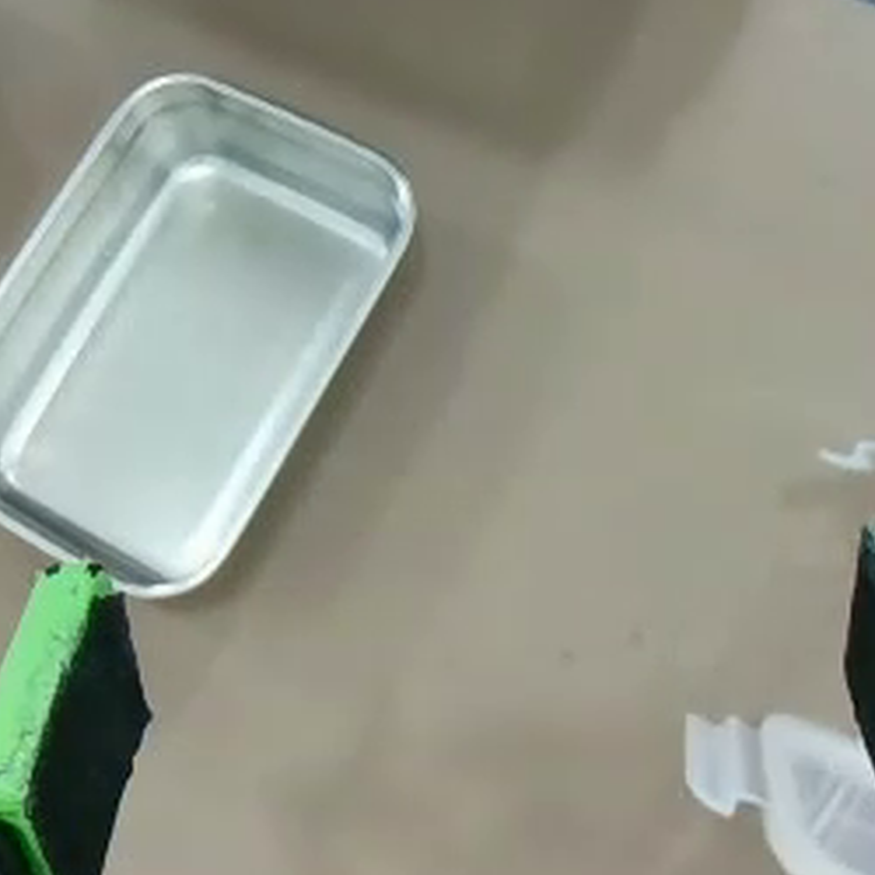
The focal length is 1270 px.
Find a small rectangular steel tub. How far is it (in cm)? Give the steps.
Location: (131, 390)
Edges: (39, 543), (290, 113)
Size in pixels = √((290 − 39)² + (543 − 113)²) = 498 px
Actual size ≈ 19.1 cm
Depth = focal length × actual size ÷ size in pixels = 1270 × 19.1 ÷ 498 = 48.7 cm
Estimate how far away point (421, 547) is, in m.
0.472
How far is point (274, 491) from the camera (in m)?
0.480
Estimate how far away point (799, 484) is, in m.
0.479
